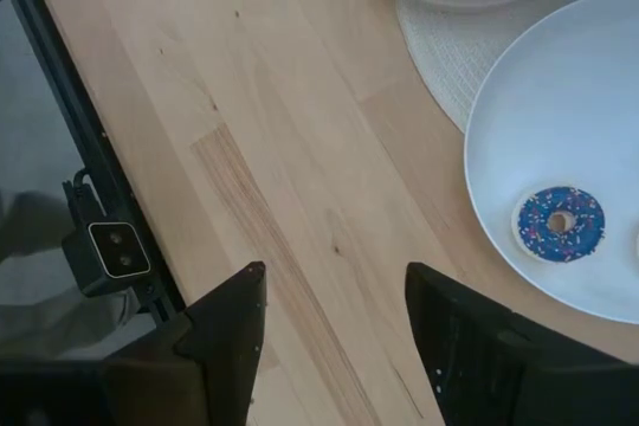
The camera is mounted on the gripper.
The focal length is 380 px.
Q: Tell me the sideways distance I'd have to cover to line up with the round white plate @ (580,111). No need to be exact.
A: Right 16 centimetres.
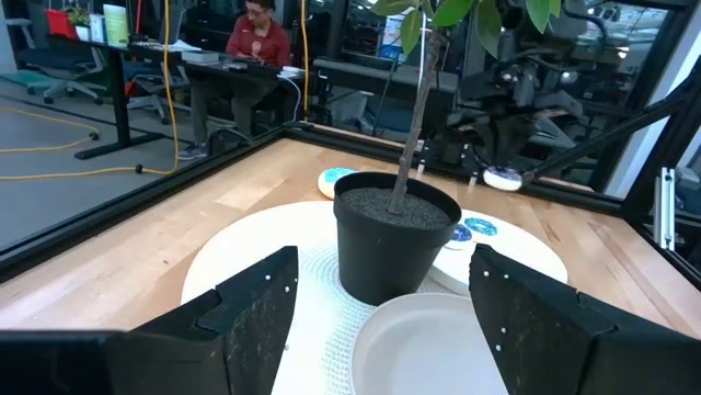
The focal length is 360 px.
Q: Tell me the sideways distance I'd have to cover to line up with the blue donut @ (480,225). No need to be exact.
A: Right 17 centimetres.
